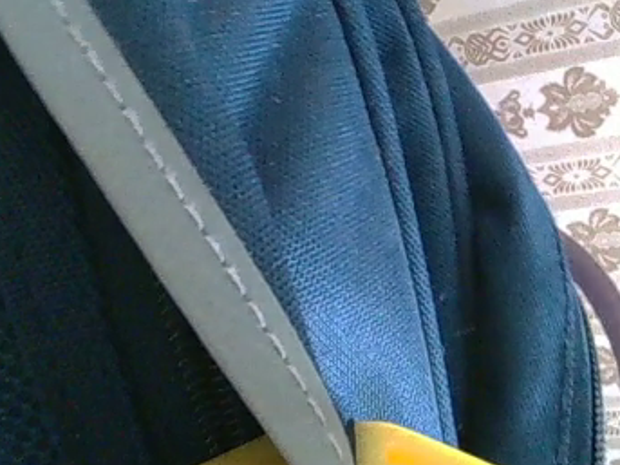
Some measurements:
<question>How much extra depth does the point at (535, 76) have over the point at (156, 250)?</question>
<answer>59.2 cm</answer>
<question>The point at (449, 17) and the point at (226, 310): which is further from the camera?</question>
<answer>The point at (449, 17)</answer>
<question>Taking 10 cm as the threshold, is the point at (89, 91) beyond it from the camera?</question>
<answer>No</answer>
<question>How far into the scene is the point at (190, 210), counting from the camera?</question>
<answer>6.7 cm</answer>
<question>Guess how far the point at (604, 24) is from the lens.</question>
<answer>61.9 cm</answer>
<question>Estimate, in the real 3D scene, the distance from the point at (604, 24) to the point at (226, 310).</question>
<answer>64.6 cm</answer>
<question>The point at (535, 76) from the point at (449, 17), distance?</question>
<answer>10.2 cm</answer>
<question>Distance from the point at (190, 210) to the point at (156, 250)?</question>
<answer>0.5 cm</answer>
